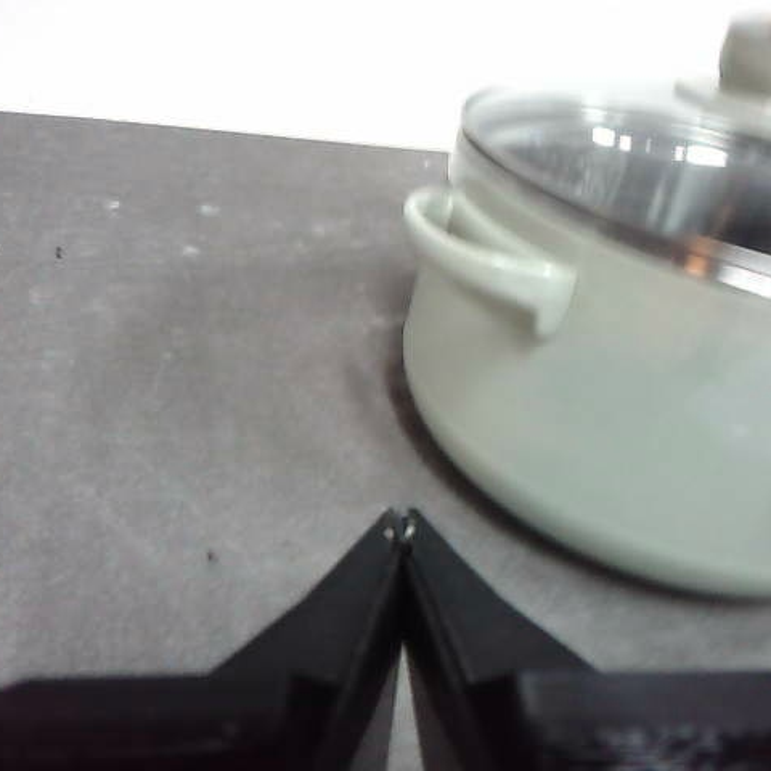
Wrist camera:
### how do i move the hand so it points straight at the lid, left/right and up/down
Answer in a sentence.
I'd say 177 millimetres to the right and 39 millimetres up.

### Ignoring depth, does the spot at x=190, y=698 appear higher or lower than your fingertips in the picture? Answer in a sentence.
The spot at x=190, y=698 is lower in the picture.

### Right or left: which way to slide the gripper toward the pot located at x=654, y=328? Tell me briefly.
Right, I think.

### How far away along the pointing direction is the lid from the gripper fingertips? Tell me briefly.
Roughly 297 millimetres.

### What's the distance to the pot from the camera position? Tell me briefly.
Estimated at 229 millimetres.

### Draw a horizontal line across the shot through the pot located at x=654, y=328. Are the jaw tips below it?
Yes.

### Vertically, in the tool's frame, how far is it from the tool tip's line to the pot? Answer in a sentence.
Jog 9 millimetres up.

